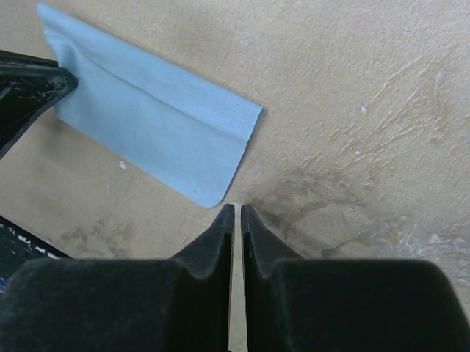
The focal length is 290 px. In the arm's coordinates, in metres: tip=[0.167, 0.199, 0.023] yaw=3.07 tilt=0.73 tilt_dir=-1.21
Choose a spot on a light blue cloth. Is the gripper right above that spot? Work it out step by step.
Light blue cloth: at (173, 122)
Where the gripper would land: (246, 202)
Error right in the picture ≈ -0.042 m
Error up in the picture ≈ 0.044 m
Picture right, in the arm's axes = (cos(yaw), sin(yaw)) = (cos(3.07), sin(3.07)) = (-0.997, 0.072)
Picture up, in the arm's axes = (-sin(yaw), cos(yaw)) = (-0.072, -0.997)
Move = error right × picture right + error up × picture up = -0.042 × (-0.997, 0.072) + 0.044 × (-0.072, -0.997) = (0.039, -0.047) m
Target = tip + move = (0.167, 0.199) + (0.039, -0.047) = (0.206, 0.152) m
Distance to move = √(0.039² + (-0.047)²) = 0.061 m
Lined up (within 0.02 m)? 0.061 ≥ 0.02, so no
